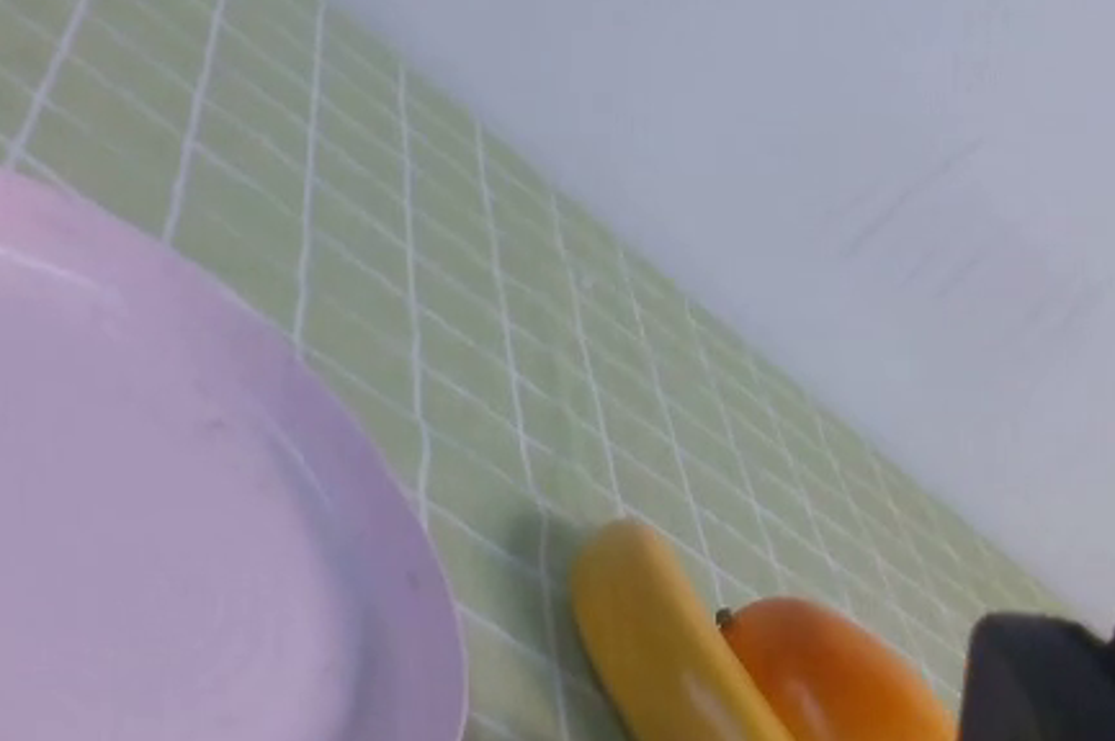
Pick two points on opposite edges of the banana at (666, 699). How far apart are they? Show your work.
Actual span ≈ 3.4 cm
Opposite edges: (627, 725), (735, 655)
Span in the image = √((735 − 627)² + (725 − 655)²) = 129 px
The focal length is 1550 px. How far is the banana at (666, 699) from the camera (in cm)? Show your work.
Depth = focal length × actual span / span in the image = 1550 × 3.4 / 129 = 40.9 cm
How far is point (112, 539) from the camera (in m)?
0.32
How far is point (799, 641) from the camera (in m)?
0.44
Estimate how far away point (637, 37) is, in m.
0.72
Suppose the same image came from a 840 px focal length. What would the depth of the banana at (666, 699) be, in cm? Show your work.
Depth = focal length × actual span / span in the image = 840 × 3.4 / 129 = 22.1 cm
